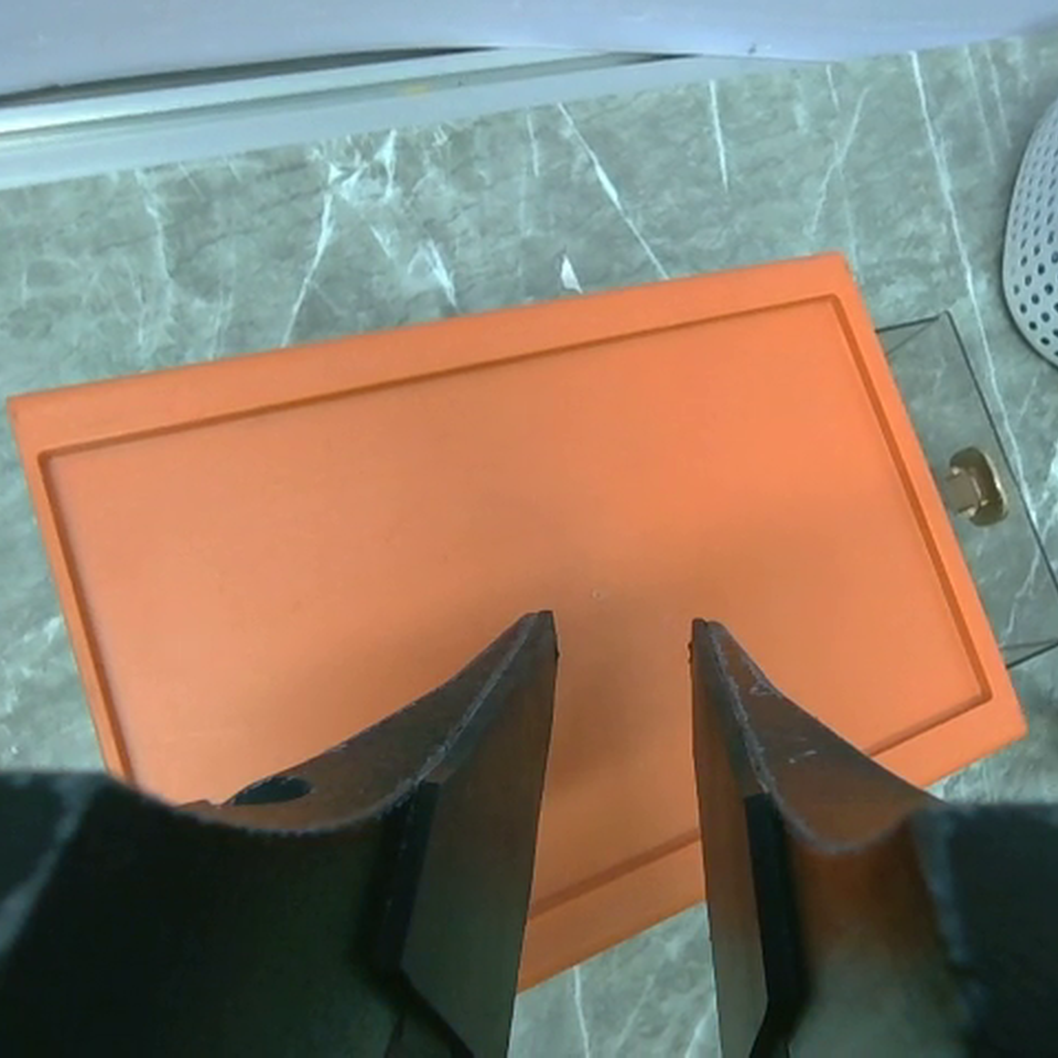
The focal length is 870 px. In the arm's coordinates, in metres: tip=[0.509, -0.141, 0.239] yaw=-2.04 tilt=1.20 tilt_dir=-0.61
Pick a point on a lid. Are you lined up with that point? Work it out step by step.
Lid: at (289, 534)
Going straight down, the gripper lands at: (457, 726)
Offset right in the picture: about -0.060 m
Offset up in the picture: about 0.031 m
Picture right, in the arm's axes = (cos(yaw), sin(yaw)) = (cos(-2.04), sin(-2.04)) = (-0.452, -0.892)
Picture up, in the arm's axes = (-sin(yaw), cos(yaw)) = (0.892, -0.452)
Move = offset right * picture right + offset up * picture up = -0.060 * (-0.452, -0.892) + 0.031 * (0.892, -0.452) = (0.055, 0.040) m
New position = tip + move = (0.509, -0.141) + (0.055, 0.040) = (0.564, -0.101) m
Length of the move = sqrt(0.055^2 + 0.040^2) = 0.068 m
Lined up (within 0.02 m)? 0.068 >= 0.02, so no
